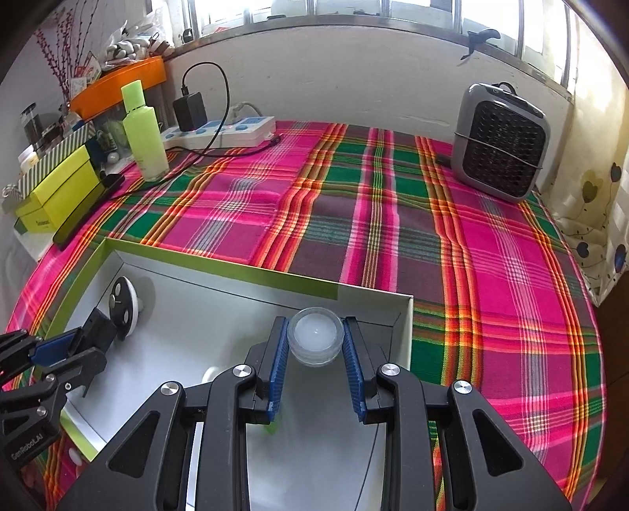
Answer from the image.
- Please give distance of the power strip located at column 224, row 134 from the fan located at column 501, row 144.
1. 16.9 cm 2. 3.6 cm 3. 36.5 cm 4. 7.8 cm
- 3
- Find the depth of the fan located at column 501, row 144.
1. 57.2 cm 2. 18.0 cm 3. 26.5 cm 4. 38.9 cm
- 2
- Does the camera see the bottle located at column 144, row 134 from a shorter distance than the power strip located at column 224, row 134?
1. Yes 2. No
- 1
